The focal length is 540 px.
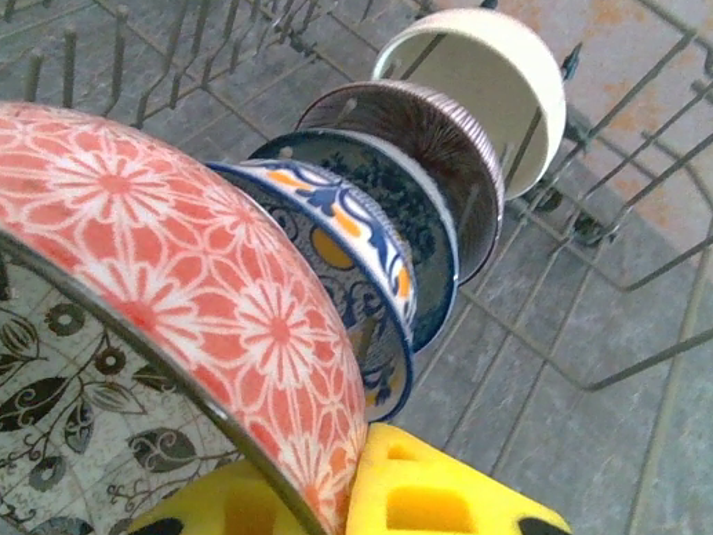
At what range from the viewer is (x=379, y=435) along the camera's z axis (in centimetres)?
8.8

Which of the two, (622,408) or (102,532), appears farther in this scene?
(622,408)

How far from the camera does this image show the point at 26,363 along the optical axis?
13.3 centimetres

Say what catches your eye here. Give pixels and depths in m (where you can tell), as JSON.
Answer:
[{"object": "red floral bowl", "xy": [151, 247], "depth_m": 0.061}, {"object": "dish rack", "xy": [675, 344]}]

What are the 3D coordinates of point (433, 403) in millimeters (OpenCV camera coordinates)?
(44, 77, 310)

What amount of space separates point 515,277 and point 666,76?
0.240 metres

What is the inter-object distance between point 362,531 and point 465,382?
273mm

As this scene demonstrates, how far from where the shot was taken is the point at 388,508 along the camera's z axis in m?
0.069

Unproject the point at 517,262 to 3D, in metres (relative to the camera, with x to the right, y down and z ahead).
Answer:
(0.115, -0.004, 0.387)

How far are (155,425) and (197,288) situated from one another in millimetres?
94

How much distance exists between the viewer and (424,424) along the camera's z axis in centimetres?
30.2

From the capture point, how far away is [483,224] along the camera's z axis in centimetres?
22.2

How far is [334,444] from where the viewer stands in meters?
0.071

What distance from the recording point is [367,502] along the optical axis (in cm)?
6.8

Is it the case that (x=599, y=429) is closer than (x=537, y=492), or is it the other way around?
(x=537, y=492)

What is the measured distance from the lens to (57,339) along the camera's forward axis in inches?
5.30
